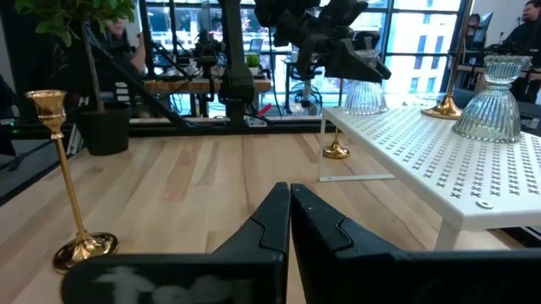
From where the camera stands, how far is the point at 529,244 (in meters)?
0.355

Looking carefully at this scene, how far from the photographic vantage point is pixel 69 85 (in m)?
0.674

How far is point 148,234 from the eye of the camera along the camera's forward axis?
1.185 ft

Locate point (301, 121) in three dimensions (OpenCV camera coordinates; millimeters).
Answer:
(95, -91, 814)

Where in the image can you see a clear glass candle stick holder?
(364,95)

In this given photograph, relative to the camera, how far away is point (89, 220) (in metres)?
0.386

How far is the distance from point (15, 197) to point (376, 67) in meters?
0.609

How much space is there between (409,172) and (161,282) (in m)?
0.238

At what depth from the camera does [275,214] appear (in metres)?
0.076

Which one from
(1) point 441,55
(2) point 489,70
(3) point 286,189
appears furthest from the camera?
(1) point 441,55

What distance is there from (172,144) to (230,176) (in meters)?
0.233

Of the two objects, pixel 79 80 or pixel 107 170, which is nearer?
pixel 107 170

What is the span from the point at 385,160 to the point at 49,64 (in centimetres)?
83.4

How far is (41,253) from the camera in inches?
12.79

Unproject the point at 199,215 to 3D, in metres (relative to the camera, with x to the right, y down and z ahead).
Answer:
(-0.103, 0.094, 0.401)

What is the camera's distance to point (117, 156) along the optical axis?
0.595m

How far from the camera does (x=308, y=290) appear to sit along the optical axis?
0.264 ft
